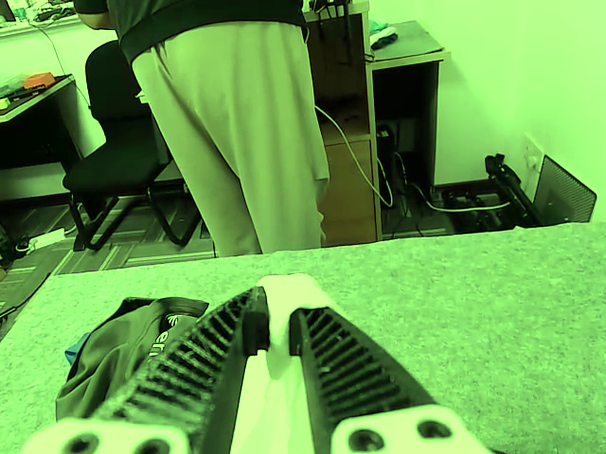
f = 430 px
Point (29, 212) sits 2.55 m from the camera.
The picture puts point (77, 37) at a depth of 2.02 m.
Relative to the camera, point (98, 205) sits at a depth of 2.27 m.
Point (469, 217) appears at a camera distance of 1.68 m.
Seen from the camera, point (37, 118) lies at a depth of 2.17 m.
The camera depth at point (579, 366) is 0.40 m.
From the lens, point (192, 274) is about 0.68 m away.
